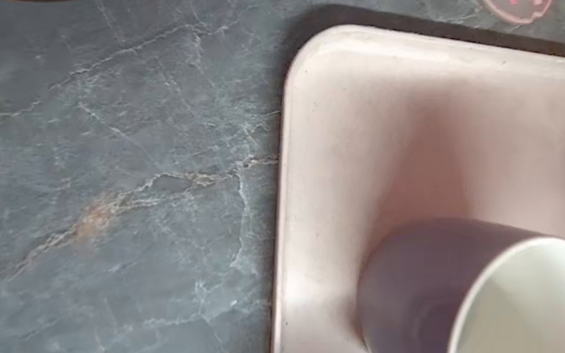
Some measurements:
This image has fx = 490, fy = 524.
pixel 289,240 depth from viewpoint: 243 mm
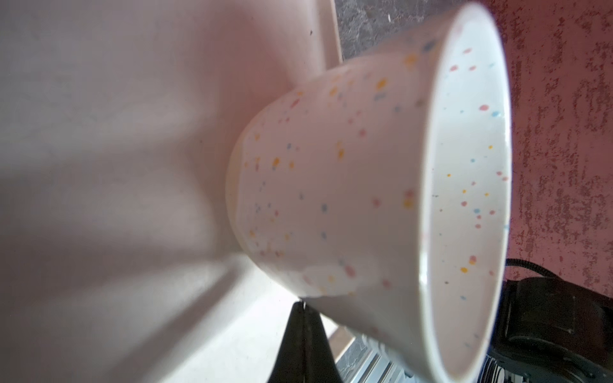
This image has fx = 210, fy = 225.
pixel 202,350 depth from viewpoint: 103 mm
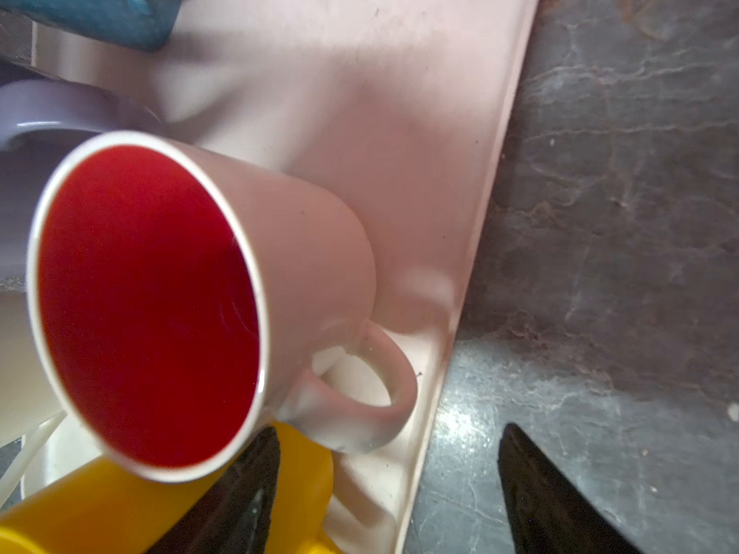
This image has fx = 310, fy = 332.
pixel 210,44 depth from viewpoint: 163 mm
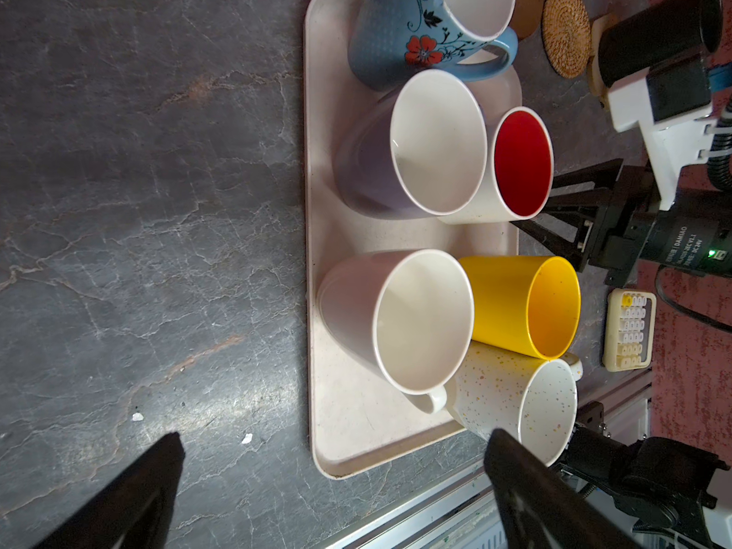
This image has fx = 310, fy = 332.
pixel 56,484 depth from viewpoint: 171 mm
